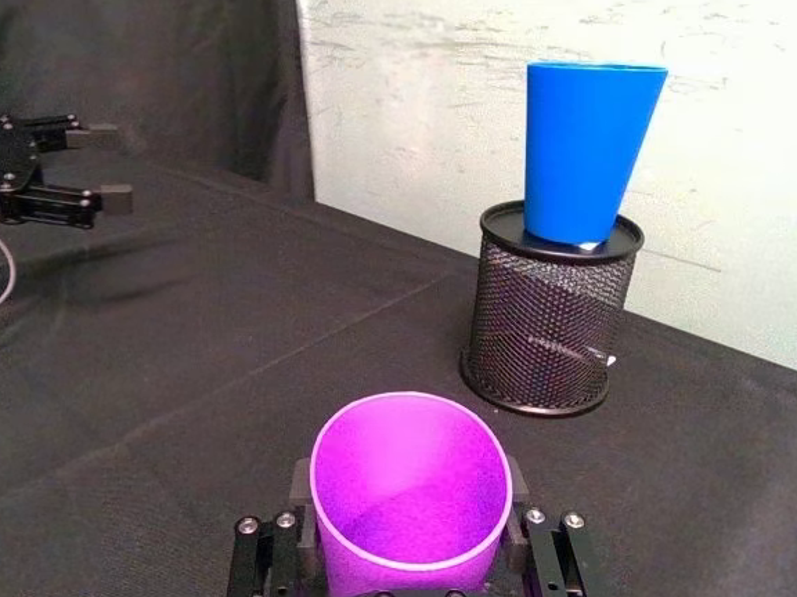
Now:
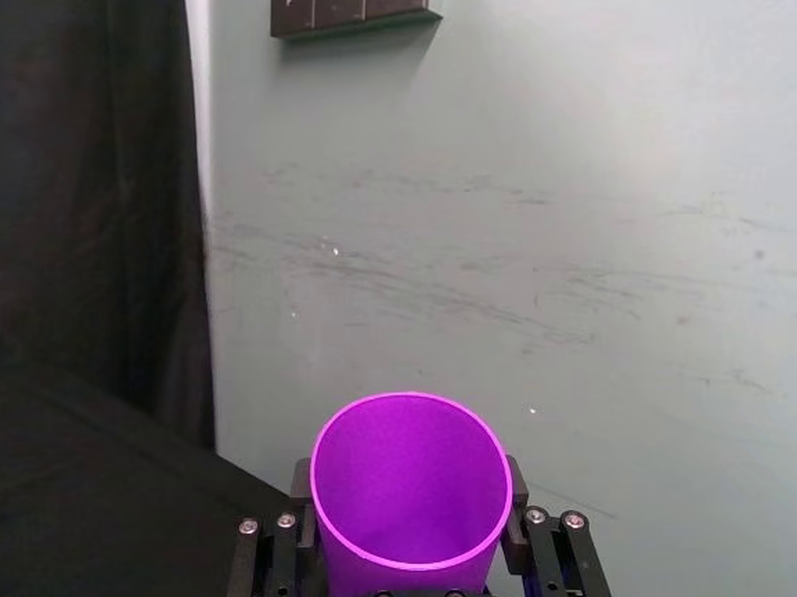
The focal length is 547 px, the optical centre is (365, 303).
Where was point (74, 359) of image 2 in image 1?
[190, 154]
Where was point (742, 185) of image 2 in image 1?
out of view
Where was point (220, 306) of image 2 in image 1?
[319, 106]
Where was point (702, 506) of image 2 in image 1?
out of view
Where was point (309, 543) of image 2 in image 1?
on the gripper
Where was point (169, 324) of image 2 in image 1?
[272, 123]
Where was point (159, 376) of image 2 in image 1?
[265, 176]
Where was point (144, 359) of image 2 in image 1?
[251, 159]
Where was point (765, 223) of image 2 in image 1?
out of view
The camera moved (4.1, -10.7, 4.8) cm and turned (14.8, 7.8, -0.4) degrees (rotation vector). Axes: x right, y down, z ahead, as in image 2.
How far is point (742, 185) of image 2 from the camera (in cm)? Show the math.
Match in image 1: out of view, so can't triangulate
Depth by eye ≈ 47.7 cm
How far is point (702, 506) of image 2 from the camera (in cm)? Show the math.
Match in image 1: out of view, so can't triangulate
Depth by eye ≈ 53.5 cm
